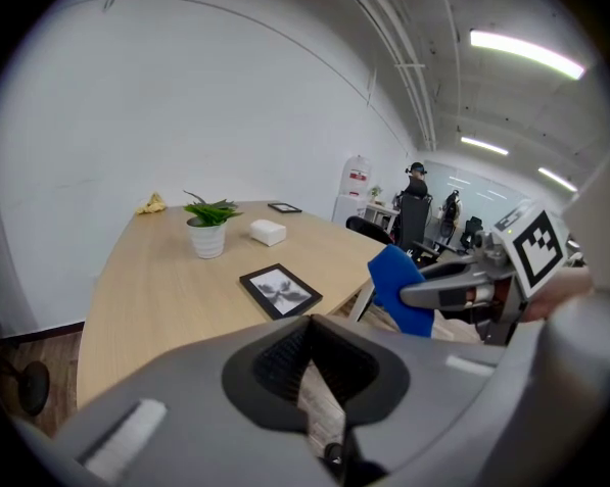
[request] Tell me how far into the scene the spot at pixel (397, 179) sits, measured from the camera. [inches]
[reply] 125.8
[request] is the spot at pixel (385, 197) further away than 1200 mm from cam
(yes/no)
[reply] Yes.
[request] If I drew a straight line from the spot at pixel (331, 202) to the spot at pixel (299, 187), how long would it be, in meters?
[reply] 0.542
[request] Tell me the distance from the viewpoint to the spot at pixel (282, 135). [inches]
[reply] 41.3
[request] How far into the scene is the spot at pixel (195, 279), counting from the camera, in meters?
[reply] 0.296
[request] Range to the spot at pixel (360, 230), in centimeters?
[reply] 105.7
